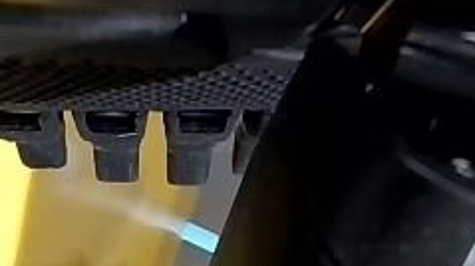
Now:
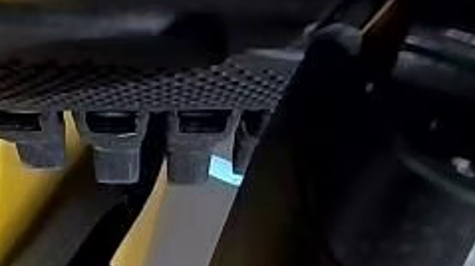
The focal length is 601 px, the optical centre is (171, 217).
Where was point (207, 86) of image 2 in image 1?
on the gripper
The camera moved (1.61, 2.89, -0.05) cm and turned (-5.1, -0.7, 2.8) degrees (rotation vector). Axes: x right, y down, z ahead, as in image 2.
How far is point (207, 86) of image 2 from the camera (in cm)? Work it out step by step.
In image 1: it moves with the camera, so can't triangulate
Depth ~ 9.1 cm
